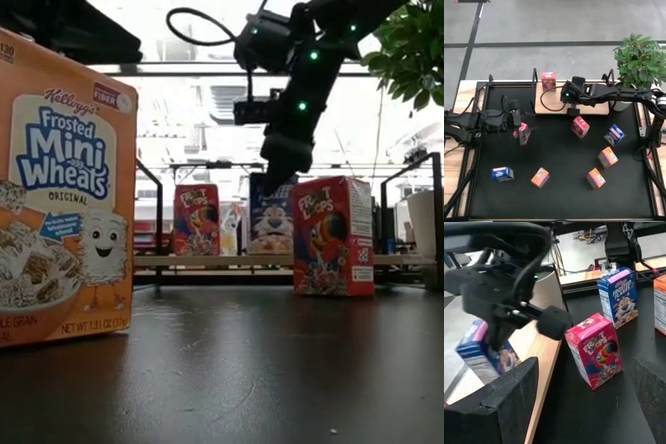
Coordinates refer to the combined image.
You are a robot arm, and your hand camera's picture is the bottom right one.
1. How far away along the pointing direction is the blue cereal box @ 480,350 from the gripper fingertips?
183 millimeters ahead.
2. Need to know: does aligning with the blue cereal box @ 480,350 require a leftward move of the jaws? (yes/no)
yes
